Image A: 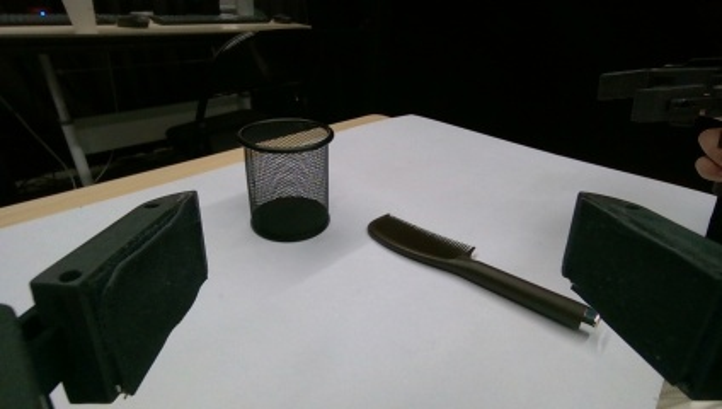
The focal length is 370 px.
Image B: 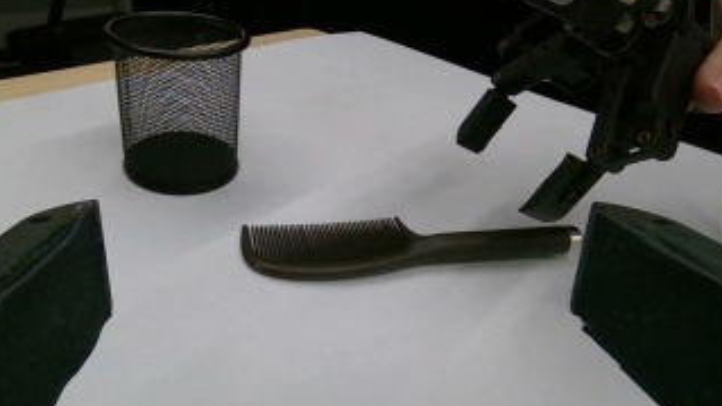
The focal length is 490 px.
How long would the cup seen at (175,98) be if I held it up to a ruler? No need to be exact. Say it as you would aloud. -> Five inches.
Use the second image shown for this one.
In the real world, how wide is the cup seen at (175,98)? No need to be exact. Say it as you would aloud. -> Three inches.
